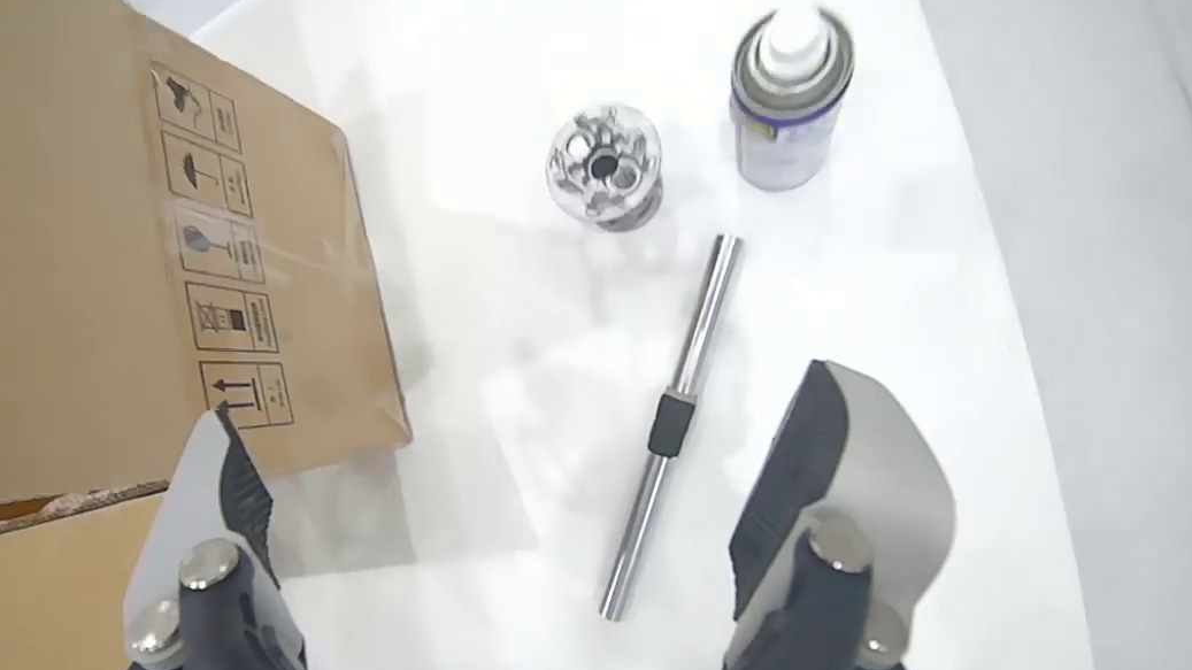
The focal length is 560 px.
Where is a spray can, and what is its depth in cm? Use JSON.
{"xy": [793, 61], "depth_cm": 19.5}
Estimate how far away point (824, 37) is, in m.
0.19
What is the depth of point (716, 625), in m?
0.31
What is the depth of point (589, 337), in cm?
33.6
